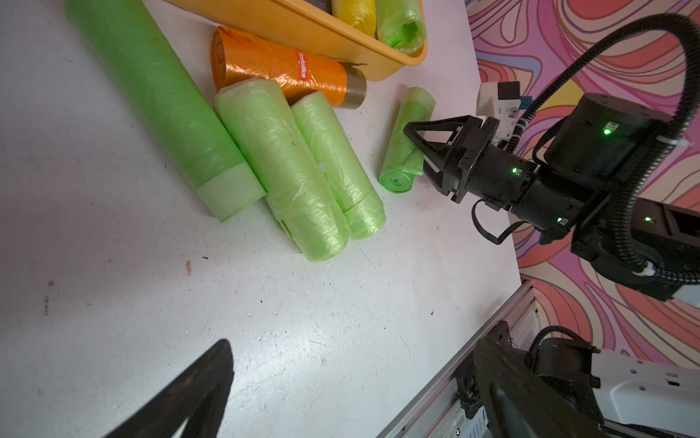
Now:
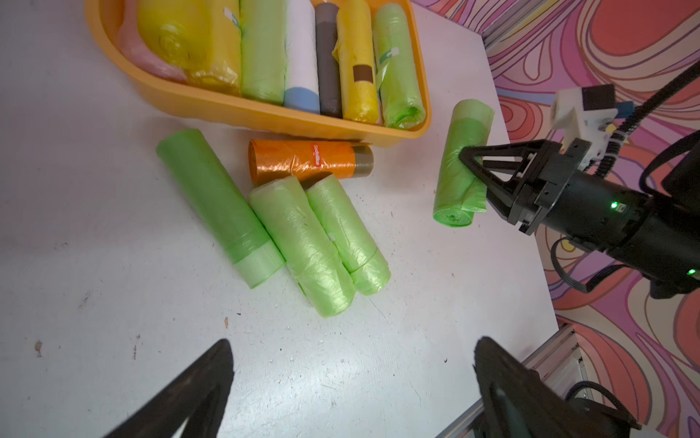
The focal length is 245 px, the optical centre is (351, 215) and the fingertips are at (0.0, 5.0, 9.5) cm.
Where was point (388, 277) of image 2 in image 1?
[384, 219]
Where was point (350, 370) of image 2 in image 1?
[341, 324]
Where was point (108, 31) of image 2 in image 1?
out of view
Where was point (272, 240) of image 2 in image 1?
[247, 162]
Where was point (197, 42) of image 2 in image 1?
out of view
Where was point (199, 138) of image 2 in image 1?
[140, 3]
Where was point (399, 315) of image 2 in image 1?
[388, 267]
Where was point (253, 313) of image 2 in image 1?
[224, 257]
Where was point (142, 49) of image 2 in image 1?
out of view
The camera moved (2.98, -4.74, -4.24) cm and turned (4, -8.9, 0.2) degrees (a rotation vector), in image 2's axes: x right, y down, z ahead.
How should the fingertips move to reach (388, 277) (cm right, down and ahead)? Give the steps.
In image 1: (384, 219)
Lens distortion: small, but non-square pixels can throw off triangulation
Depth ≈ 28.6 cm
Right of the camera ≈ 4.4 cm
Down from the camera ≈ 6.7 cm
From the fingertips = (right, down, depth) − fingertips = (4.4, 6.7, 28.6) − (0.0, 5.0, 9.5) = (4.4, 1.7, 19.1) cm
Between the fingers? no
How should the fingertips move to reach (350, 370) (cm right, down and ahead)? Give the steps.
In image 1: (341, 324)
Lens distortion: small
With the camera's turn undone = (341, 324) rotated by (-4, 8.9, -0.2) degrees = (380, 346)
Disparity in x = 380 − 350 = 30 px
Pixels from centre = 380 − 351 = 29 px
Depth = (focal length × move right − pixels from centre × move ahead) ÷ disparity = (245 × 2.98 − 29 × (-4.24)) ÷ 30 = (730.1 − (-122.96)) ÷ 30 = 853.06 ÷ 30 = 28.4 cm
Right of the camera ≈ -0.1 cm
Down from the camera ≈ 16.9 cm
From the fingertips = (right, down, depth) − fingertips = (-0.1, 16.9, 28.4) − (0.0, 5.0, 9.5) = (-0.1, 11.9, 18.9) cm
Between the fingers? no
